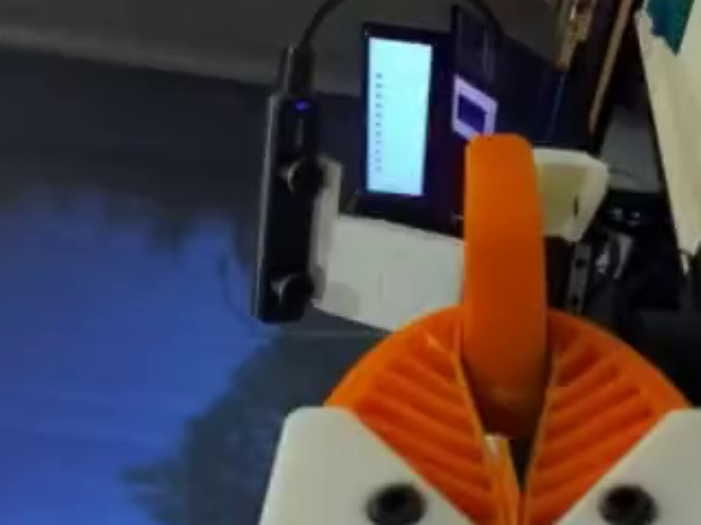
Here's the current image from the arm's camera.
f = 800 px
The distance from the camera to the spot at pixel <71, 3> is 3.43 metres.
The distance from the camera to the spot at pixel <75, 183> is 3.24 metres.
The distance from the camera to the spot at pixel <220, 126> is 3.41 metres.
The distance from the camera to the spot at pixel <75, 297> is 2.97 metres.
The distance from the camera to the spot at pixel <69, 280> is 3.01 metres.
